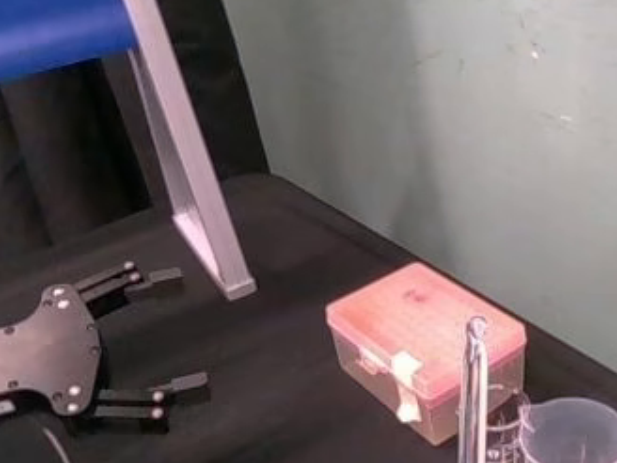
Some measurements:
**What's the camera's distance to point <32, 450>? Tell me briefly.**
It's roughly 52.9cm from the lens.

**What's the camera's distance to point <202, 83>? Tell me briefly.**
It's roughly 97.3cm from the lens.

**What's the camera's distance to point <119, 373>? Tell me briefly.**
It's roughly 59.2cm from the lens.

**What's the camera's distance to point <215, 74>? Tell me briefly.**
It's roughly 97.7cm from the lens.

**What's the camera's distance to point <422, 290>? Tell me briefly.**
It's roughly 51.7cm from the lens.

